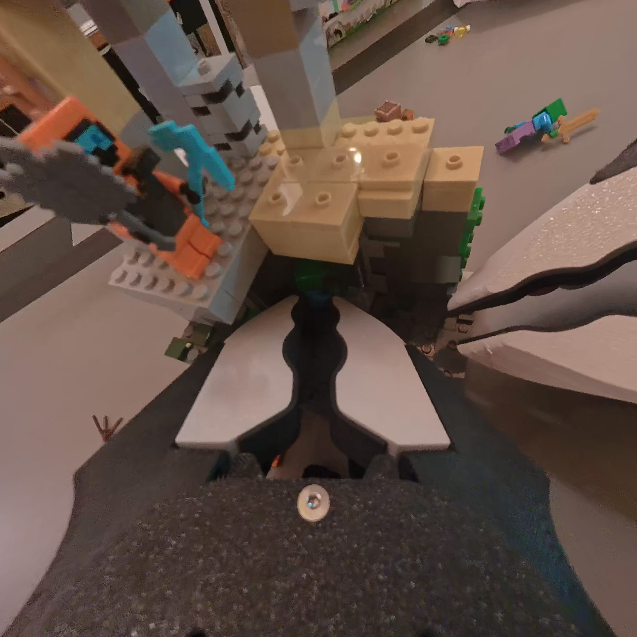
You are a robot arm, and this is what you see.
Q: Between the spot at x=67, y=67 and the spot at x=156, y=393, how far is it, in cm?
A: 17.6
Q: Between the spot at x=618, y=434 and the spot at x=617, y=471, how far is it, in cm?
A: 1.5
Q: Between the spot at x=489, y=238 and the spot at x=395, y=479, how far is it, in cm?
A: 16.8
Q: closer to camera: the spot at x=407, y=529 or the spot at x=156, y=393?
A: spot at x=407, y=529
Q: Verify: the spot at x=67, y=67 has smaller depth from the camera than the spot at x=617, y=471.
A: Yes
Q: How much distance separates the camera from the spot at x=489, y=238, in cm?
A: 16.9
